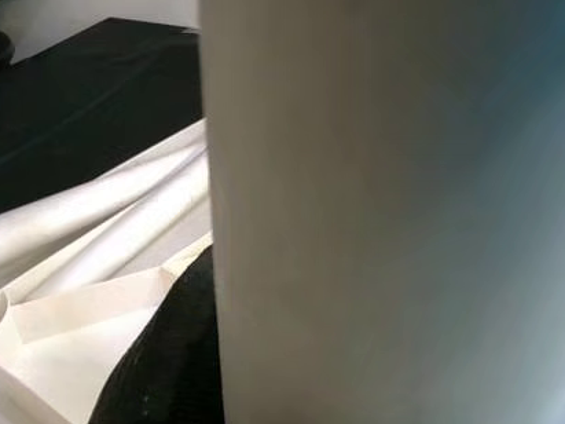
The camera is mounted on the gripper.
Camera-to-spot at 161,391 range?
64 millimetres
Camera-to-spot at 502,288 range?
54 millimetres
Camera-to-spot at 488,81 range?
45 millimetres
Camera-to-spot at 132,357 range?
68 millimetres
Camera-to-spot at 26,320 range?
338 millimetres
